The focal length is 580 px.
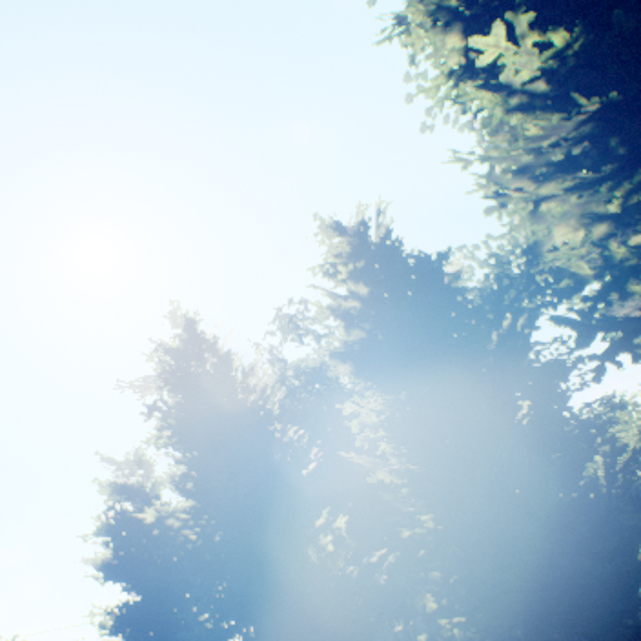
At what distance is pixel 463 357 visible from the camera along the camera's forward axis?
31.7 ft

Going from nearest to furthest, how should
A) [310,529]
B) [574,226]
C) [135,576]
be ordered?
[574,226] → [310,529] → [135,576]

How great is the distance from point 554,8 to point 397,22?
3623mm

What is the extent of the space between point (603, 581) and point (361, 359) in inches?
206

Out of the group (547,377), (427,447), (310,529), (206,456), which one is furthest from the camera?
(547,377)

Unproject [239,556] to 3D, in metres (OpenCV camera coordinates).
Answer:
(-1.72, 4.98, 11.53)

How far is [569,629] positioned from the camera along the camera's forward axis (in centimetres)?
825

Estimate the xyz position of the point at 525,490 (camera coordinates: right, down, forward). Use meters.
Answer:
(3.32, 2.84, 9.51)

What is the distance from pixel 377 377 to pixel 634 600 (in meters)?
5.22

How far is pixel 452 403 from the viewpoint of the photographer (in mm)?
9401

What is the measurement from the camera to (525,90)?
934 cm

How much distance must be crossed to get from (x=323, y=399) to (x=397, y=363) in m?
25.1

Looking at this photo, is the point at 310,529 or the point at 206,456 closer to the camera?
the point at 206,456

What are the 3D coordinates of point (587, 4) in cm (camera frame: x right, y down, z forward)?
(350, -410, 878)

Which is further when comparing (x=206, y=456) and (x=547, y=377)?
(x=547, y=377)

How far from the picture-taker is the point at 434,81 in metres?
11.1

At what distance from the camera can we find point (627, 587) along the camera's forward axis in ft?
26.0

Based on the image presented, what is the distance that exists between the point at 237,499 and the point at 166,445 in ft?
8.93

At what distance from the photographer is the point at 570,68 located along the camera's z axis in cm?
862

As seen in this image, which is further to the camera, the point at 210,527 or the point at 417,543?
the point at 210,527

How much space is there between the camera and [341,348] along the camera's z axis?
11470mm

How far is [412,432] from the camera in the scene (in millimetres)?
9696

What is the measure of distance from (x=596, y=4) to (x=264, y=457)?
9660 millimetres
